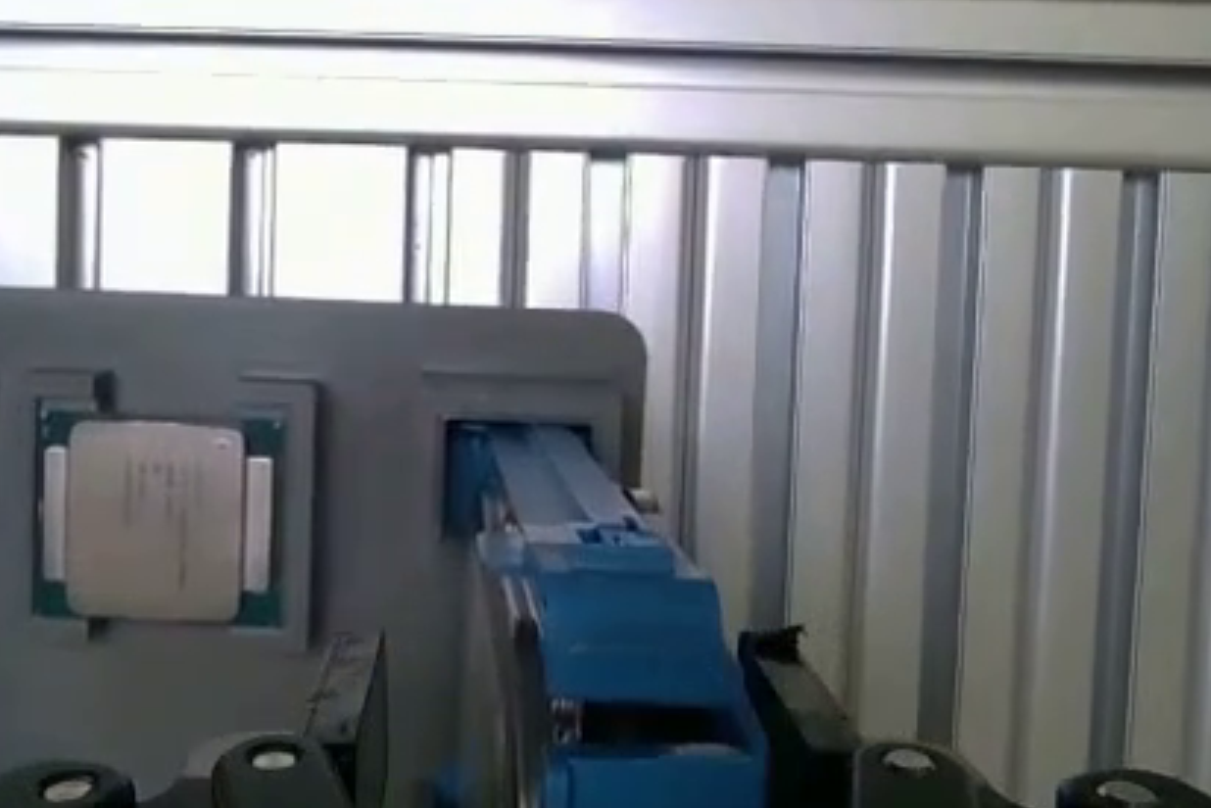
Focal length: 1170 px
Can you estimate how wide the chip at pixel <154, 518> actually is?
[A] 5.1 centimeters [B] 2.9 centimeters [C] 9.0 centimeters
[A]
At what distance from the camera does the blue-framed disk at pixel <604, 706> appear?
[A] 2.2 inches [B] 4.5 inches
[B]
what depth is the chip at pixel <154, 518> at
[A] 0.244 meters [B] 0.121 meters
[A]
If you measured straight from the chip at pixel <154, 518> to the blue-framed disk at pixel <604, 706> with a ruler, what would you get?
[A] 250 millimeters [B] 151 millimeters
[B]
